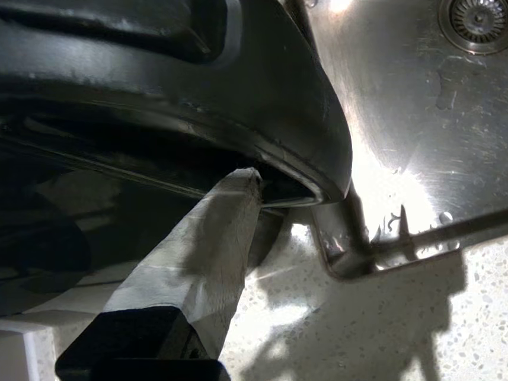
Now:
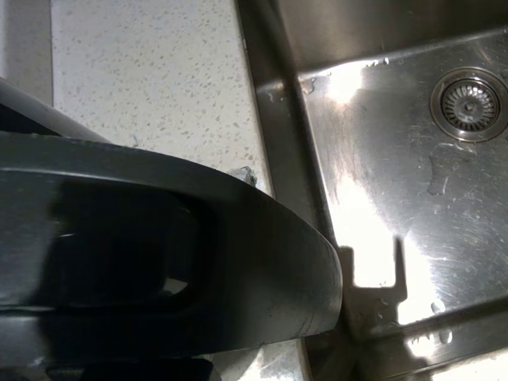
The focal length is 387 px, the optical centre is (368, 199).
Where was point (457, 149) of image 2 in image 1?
[467, 61]
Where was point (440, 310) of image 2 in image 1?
[448, 221]
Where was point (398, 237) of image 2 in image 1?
[406, 152]
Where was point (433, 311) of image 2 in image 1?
[441, 222]
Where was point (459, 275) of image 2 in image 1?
[467, 188]
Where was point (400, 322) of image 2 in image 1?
[409, 231]
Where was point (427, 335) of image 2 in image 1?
[436, 244]
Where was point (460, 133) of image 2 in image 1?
[470, 45]
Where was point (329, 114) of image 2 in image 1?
[334, 28]
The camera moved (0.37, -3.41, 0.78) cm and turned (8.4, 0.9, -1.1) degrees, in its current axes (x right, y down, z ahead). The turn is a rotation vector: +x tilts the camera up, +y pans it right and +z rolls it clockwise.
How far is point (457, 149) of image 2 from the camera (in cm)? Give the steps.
Same point in image 1: (467, 61)
Lens distortion: small
With the camera's turn undone = (467, 61) rotated by (-8.4, -0.9, 1.1) degrees = (459, 124)
Parallax in y = 124 - 149 = -25 px
Pixels from centre = 124 - 199 = -75 px
Depth = (focal length · move down - pixels from centre · move ahead) / parallax = (387 · (-3.41) - (-75) · 0.78) / (-25) = (-1319.67 - (-58.5)) / (-25) = -1261.17 / (-25) = 50.4 cm
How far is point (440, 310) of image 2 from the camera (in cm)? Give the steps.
Same point in image 1: (448, 221)
Lens distortion: small
With the camera's turn undone = (448, 221) rotated by (-8.4, -0.9, 1.1) degrees = (442, 280)
Parallax in y = 280 - 310 = -30 px
Pixels from centre = 280 - 199 = 81 px
Depth = (focal length · move down - pixels from centre · move ahead) / parallax = (387 · (-3.41) - 81 · 0.78) / (-30) = (-1319.67 - 63.18) / (-30) = -1382.85 / (-30) = 46.1 cm
